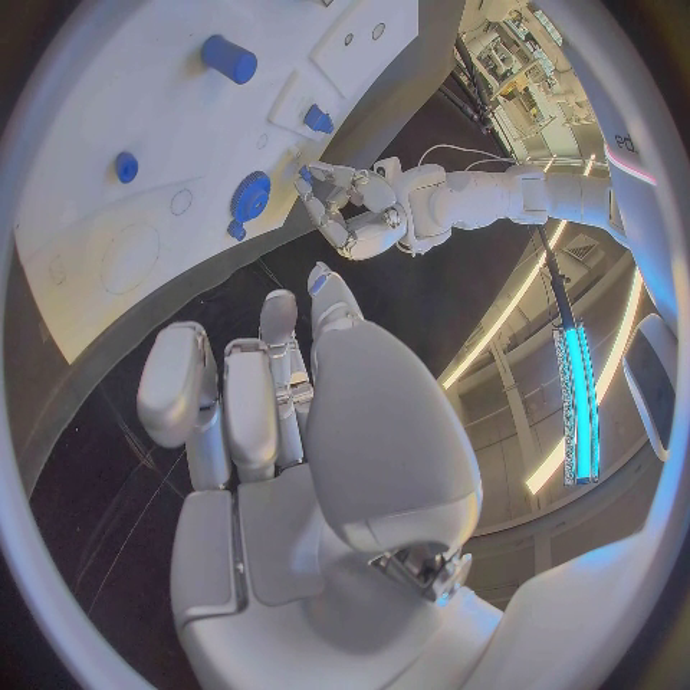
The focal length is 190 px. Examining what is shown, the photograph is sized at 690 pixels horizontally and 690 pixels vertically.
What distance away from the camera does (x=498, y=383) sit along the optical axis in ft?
7.166

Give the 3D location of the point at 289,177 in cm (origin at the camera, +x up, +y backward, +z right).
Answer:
(21.7, -26.7, -7.9)

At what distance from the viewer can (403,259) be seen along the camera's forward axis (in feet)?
2.940

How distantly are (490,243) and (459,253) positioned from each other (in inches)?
7.94

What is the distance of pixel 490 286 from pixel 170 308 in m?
1.307

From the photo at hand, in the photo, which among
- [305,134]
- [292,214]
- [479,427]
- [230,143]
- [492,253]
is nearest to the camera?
[230,143]

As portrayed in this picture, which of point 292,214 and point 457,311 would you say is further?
point 457,311

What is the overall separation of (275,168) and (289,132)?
1.91 inches

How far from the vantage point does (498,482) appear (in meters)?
1.580

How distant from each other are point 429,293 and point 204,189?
1.011 m

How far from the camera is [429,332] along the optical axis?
102.7 cm

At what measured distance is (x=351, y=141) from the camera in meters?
0.337

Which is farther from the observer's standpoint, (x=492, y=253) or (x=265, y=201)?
(x=492, y=253)

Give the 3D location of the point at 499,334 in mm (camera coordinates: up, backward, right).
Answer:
(113, -2240, 2348)

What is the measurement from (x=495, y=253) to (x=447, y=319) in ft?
1.346

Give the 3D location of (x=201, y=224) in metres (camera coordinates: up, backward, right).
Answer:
(0.112, -0.178, -0.159)

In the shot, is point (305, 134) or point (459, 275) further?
point (459, 275)

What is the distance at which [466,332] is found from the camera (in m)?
1.005

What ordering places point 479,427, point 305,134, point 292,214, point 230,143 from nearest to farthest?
point 230,143 → point 305,134 → point 292,214 → point 479,427

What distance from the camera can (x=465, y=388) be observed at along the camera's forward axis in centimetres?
257.4

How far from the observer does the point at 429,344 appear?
1.055 m

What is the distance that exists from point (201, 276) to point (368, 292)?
80.8cm

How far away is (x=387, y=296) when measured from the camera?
964 mm
